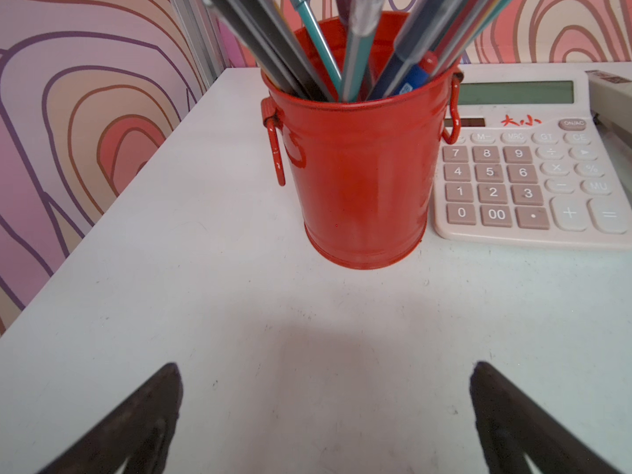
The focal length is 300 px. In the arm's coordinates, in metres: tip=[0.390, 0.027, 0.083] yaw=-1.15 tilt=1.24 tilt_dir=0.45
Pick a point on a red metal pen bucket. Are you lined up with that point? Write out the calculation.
Red metal pen bucket: pixel (361, 172)
Going straight down, the gripper lands at: (337, 428)
Gap right in the picture ≈ 0.019 m
Gap up in the picture ≈ 0.078 m
Picture right, in the arm's axes = (cos(yaw), sin(yaw)) = (cos(-1.15), sin(-1.15)) = (0.408, -0.913)
Picture up, in the arm's axes = (-sin(yaw), cos(yaw)) = (0.913, 0.408)
Move = gap right × picture right + gap up × picture up = 0.019 × (0.408, -0.913) + 0.078 × (0.913, 0.408) = (0.079, 0.014) m
Target = tip + move = (0.390, 0.027) + (0.079, 0.014) = (0.469, 0.041) m
Length of the move = √(0.079² + 0.014²) = 0.080 m
Lined up (within 0.02 m)? 0.080 ≥ 0.02, so no
